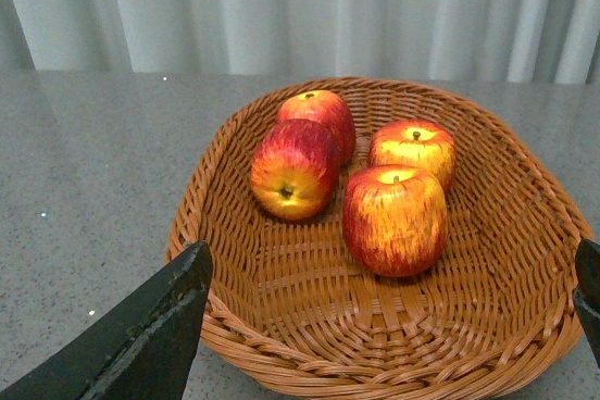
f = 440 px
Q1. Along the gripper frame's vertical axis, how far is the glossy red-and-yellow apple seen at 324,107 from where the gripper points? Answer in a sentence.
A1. For the arm to point straight at the glossy red-and-yellow apple seen at 324,107, its up/down shift in the gripper's frame is 77 millimeters down.

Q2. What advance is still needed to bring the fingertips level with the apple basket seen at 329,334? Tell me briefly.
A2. Looks like 85 millimeters.

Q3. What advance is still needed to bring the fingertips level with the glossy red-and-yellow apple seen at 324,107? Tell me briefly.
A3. Looks like 259 millimeters.

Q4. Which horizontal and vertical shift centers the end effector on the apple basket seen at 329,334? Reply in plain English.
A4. Needs 19 millimeters left and 141 millimeters down to point at the apple basket seen at 329,334.

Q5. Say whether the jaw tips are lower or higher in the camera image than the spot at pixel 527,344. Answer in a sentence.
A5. The jaw tips are higher in the camera image.

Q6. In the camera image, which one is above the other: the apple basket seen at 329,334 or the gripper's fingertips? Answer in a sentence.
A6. The gripper's fingertips appear above the apple basket seen at 329,334 in the camera image.

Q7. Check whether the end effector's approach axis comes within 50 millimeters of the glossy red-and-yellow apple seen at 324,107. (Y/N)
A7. N

